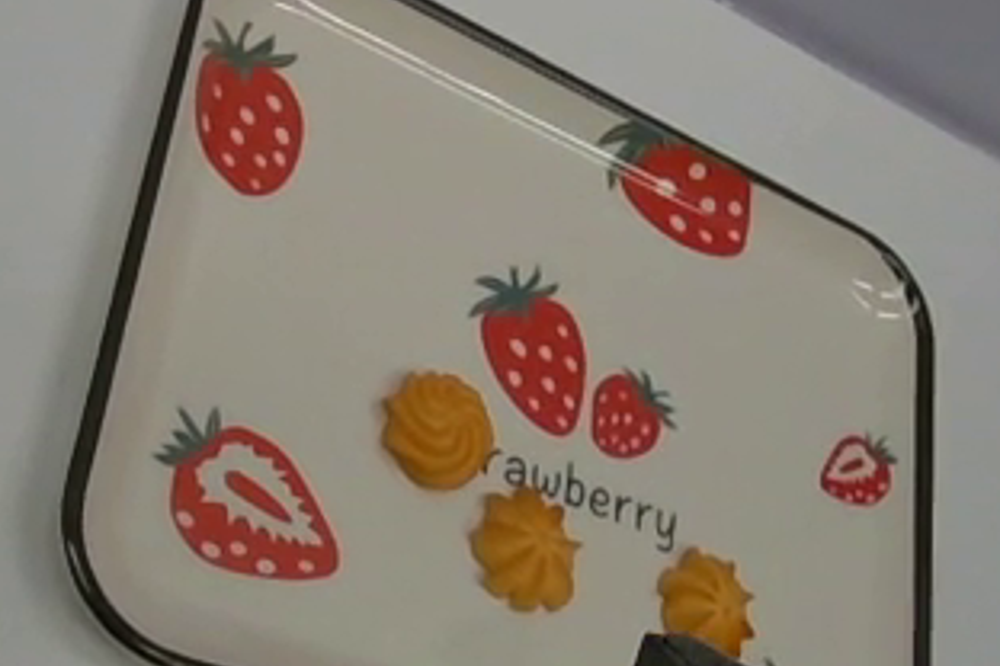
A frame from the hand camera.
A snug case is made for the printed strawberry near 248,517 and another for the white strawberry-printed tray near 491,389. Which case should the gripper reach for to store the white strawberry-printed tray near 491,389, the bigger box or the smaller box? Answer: the bigger box
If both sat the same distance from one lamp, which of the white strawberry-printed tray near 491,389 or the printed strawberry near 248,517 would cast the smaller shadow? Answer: the printed strawberry
